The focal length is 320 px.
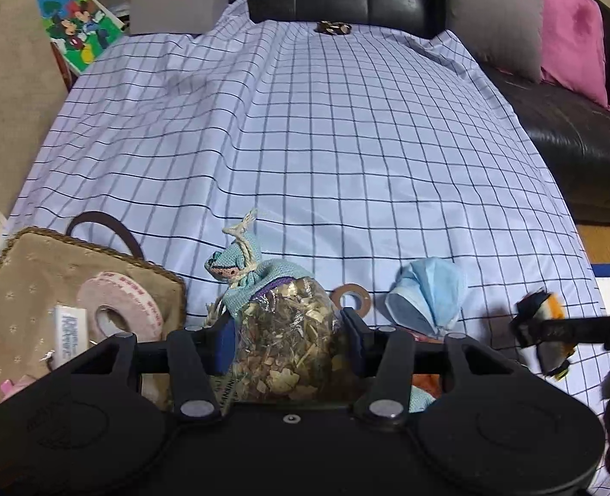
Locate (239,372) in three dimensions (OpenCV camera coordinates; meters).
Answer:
(-0.025, 0.048, 0.116)

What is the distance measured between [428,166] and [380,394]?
426 millimetres

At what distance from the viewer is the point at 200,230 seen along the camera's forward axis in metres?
0.331

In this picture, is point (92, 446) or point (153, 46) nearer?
point (92, 446)

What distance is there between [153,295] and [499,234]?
1.334 feet

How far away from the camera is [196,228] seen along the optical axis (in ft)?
1.081

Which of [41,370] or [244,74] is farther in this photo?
[244,74]

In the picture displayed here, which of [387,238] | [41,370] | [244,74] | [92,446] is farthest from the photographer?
[244,74]

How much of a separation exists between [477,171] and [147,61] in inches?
25.71

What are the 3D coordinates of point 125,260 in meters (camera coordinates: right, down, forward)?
(-0.151, 0.012, 0.241)

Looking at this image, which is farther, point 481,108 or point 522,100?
point 522,100

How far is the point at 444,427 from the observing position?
1.98 inches

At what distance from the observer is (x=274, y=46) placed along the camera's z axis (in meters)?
0.597

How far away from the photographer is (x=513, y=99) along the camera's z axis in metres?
0.646

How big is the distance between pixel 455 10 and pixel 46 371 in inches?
48.52

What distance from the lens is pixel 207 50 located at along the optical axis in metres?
0.520

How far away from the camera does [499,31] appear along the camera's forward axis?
2.285ft

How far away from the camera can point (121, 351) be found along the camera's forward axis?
0.076 metres

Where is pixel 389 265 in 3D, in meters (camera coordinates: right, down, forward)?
(0.097, 0.021, 0.359)

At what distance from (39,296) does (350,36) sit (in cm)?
90.1

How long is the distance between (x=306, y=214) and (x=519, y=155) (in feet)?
1.399

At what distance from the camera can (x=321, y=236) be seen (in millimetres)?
370

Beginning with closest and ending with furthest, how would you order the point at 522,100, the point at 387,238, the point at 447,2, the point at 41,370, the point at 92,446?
1. the point at 92,446
2. the point at 41,370
3. the point at 387,238
4. the point at 522,100
5. the point at 447,2
